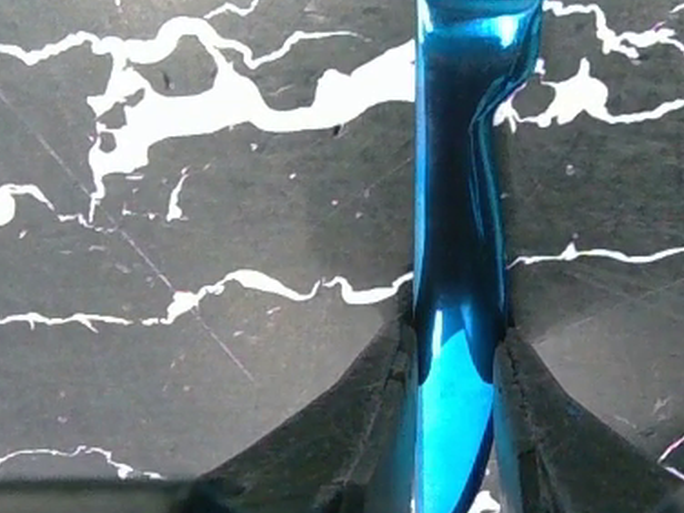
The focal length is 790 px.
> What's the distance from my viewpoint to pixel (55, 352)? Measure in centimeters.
approx. 17.0 cm
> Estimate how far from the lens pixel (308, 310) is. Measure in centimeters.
approx. 15.4 cm
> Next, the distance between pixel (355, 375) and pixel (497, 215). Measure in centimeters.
approx. 4.1 cm
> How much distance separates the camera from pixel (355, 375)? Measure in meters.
approx. 0.115 m
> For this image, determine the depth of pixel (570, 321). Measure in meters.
approx. 0.144 m
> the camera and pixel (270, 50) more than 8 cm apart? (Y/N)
Y
